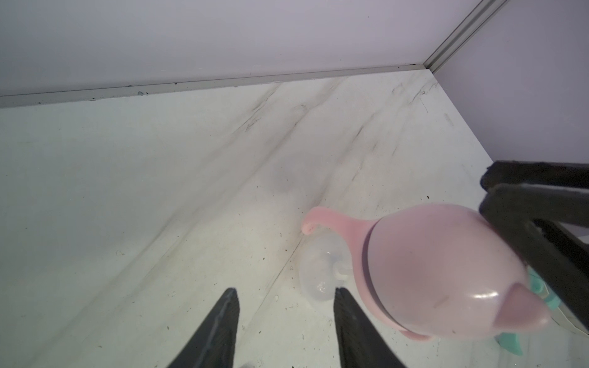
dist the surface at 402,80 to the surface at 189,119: 45.0 centimeters.
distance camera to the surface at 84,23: 20.7 centimeters.
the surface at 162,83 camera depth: 29.6 centimeters.
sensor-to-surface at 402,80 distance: 47.1 centimeters.
